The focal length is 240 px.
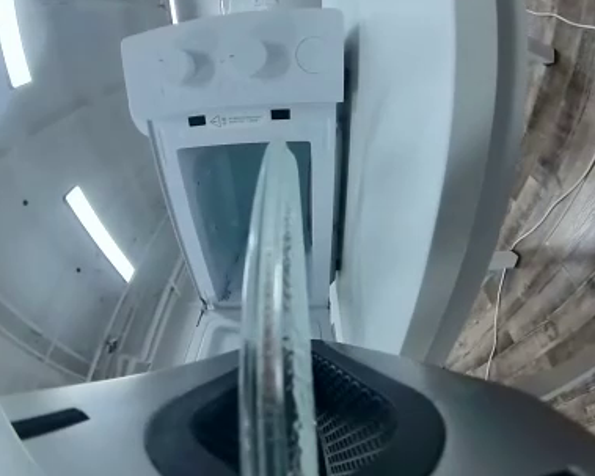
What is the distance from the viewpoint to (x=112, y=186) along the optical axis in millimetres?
2932

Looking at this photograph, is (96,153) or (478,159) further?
(96,153)

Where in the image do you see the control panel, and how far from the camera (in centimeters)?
(234, 71), 20.6 centimeters

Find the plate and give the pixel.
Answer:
(272,354)

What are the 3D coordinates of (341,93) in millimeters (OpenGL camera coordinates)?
(45, 148, -218)

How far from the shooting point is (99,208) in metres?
2.696

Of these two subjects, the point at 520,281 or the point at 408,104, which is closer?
the point at 408,104

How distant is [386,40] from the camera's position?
0.125m

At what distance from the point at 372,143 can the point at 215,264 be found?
0.348 meters

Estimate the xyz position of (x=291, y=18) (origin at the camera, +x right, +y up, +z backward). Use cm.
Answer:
(-0.7, 21.0, -17.7)

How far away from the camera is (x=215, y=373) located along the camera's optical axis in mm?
75

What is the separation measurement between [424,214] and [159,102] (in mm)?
281

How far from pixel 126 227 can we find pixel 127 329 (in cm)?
153.6

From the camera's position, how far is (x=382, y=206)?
0.178m

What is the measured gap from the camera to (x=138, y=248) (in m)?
3.547

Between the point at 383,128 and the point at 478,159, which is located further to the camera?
the point at 383,128

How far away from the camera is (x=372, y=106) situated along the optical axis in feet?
0.585

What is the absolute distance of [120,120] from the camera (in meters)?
2.924

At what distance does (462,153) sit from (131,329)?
3.889 m
